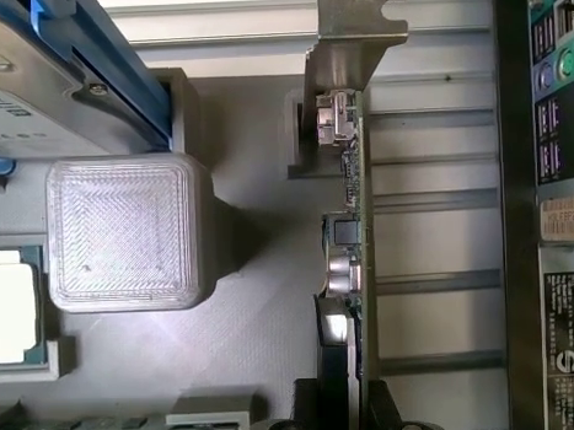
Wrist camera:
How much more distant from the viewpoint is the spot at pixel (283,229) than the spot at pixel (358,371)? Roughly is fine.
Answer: 8 centimeters
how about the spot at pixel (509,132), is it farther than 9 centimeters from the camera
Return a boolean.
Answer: true
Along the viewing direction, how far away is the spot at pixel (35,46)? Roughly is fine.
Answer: 11 centimeters
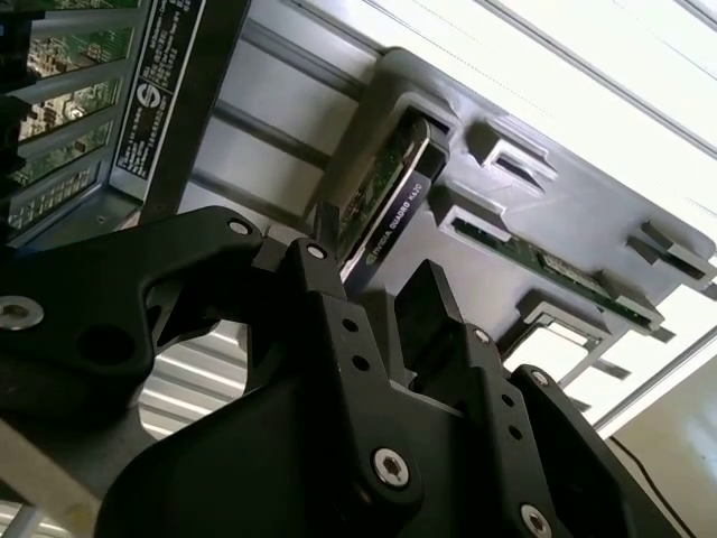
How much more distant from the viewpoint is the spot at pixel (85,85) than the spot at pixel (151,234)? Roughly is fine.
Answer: 7 centimeters
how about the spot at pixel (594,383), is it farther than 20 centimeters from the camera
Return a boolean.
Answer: true
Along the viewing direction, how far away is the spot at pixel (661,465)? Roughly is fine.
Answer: 181 centimeters
